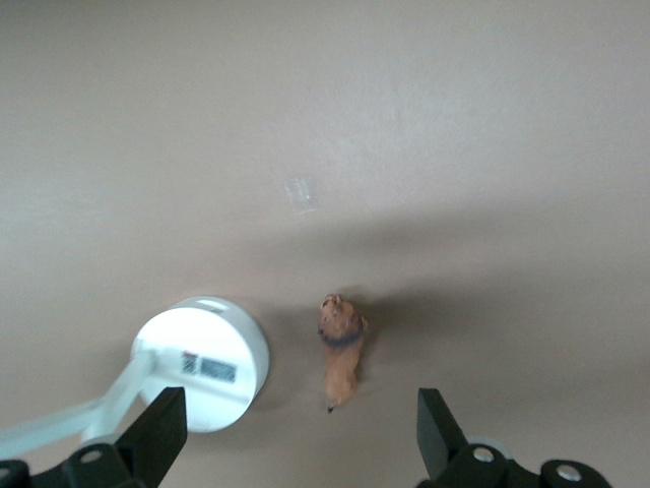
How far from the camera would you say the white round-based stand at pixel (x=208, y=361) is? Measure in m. 0.345 meters
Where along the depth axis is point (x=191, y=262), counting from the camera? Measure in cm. 36.3 centimeters
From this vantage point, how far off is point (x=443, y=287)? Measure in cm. 33.2 centimeters
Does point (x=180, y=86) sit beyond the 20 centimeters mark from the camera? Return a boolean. true
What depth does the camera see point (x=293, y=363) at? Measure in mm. 366 millimeters
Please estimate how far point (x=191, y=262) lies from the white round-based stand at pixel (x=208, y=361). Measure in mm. 90 millimeters
